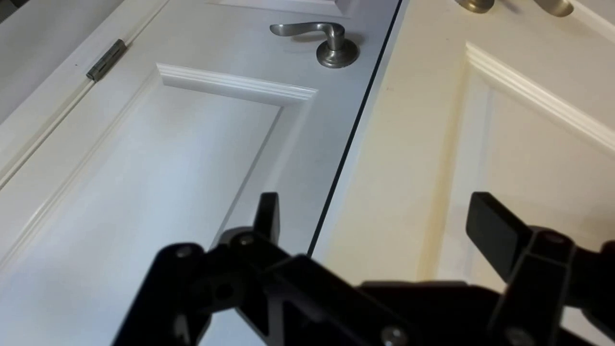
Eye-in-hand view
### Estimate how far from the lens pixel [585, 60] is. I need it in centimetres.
Maybe 41.6 cm.

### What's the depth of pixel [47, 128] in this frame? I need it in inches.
That's 22.5 in.

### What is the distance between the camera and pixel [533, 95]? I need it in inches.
Maybe 14.8 in.

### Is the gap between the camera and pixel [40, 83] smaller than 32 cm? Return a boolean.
false

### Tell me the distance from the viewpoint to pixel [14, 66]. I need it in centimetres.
Roughly 65.9 cm from the viewpoint.

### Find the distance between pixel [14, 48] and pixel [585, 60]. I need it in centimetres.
Roughly 94.4 cm.

